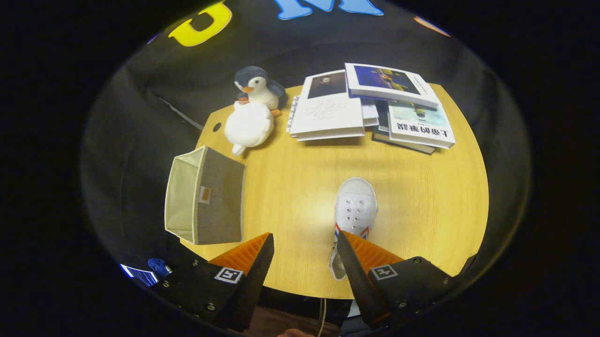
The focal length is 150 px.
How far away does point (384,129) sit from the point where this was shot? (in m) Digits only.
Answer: 0.319
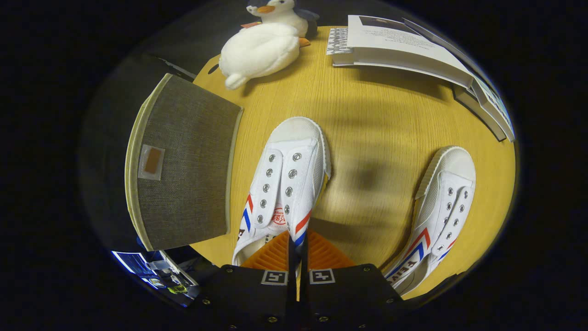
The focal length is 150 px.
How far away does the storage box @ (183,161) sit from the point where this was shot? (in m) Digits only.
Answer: 0.158
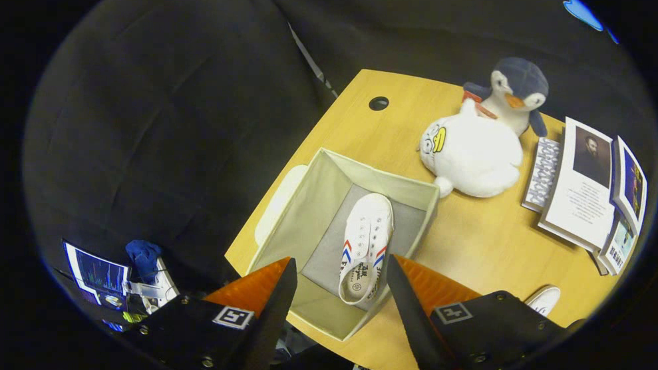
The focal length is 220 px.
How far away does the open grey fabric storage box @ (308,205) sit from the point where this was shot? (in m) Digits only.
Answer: 0.381
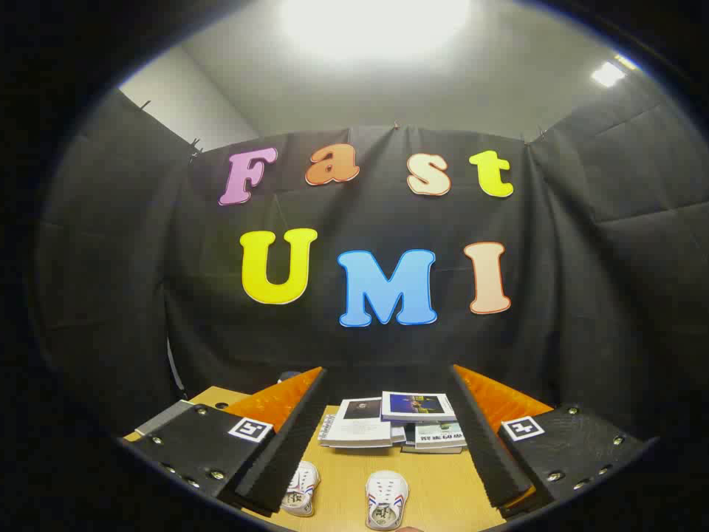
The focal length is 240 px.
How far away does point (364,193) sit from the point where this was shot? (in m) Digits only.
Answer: 0.980
